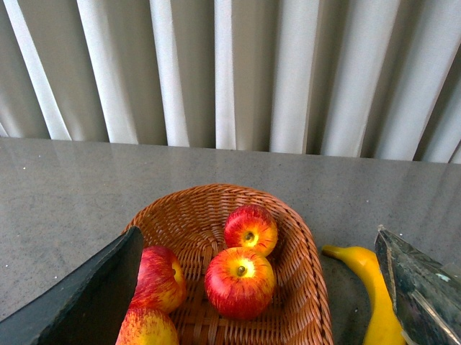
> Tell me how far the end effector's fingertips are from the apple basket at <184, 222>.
336mm.
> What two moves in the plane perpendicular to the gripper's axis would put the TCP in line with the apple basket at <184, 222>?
75mm to the left; 202mm down.
